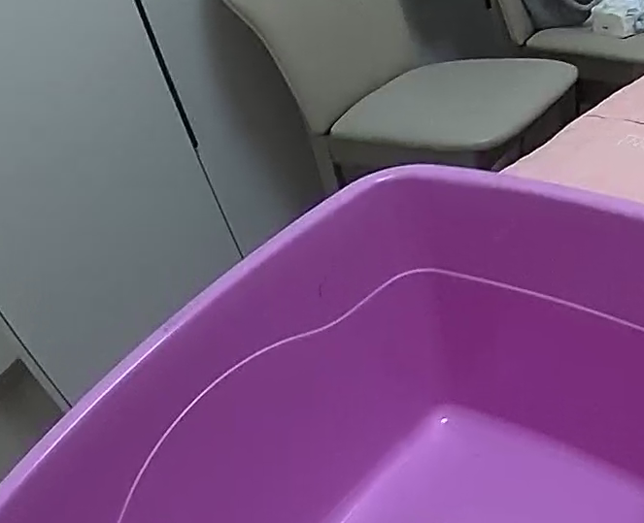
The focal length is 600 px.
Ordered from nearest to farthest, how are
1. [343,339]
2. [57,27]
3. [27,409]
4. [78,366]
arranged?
[343,339]
[57,27]
[78,366]
[27,409]

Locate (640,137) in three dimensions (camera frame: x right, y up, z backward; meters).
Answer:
(0.406, 0.187, -0.704)

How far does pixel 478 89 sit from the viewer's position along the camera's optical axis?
3.481 feet

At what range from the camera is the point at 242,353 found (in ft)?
1.00

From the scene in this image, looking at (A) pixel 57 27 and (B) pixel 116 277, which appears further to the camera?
(B) pixel 116 277

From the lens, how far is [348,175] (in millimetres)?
1238

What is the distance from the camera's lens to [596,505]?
0.32 meters

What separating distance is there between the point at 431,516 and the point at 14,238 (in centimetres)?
97.5

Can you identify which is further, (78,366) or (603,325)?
(78,366)

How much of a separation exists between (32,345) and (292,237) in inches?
38.85

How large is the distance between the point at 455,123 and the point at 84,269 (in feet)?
2.45

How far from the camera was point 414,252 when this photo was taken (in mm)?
364

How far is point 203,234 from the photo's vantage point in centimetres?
129.6

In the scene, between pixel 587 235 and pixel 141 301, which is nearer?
pixel 587 235

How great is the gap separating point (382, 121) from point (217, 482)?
85.6cm

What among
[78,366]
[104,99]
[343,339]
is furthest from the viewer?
[78,366]

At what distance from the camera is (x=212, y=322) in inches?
11.45

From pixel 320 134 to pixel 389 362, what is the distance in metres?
0.83

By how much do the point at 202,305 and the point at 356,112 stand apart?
906mm

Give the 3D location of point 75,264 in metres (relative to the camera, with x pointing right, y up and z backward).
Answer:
(-0.492, 0.018, -1.128)

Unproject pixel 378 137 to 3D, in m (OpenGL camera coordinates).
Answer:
(0.092, 0.221, -1.040)

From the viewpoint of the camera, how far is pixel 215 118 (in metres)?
1.23

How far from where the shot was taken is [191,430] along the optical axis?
28.7cm
